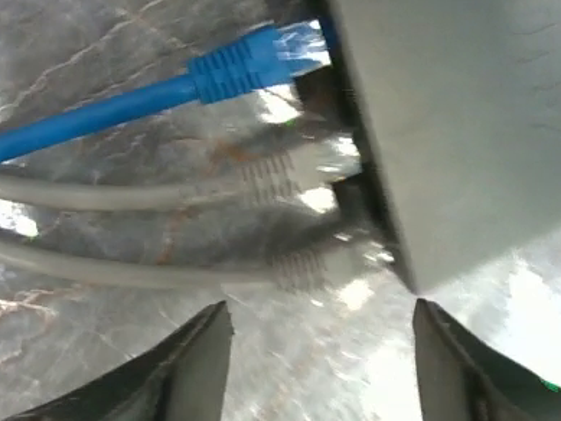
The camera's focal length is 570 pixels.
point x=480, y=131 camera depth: 144 mm.
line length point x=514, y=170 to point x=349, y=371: 86 mm.
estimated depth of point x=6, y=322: 150 mm.
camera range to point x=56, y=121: 132 mm.
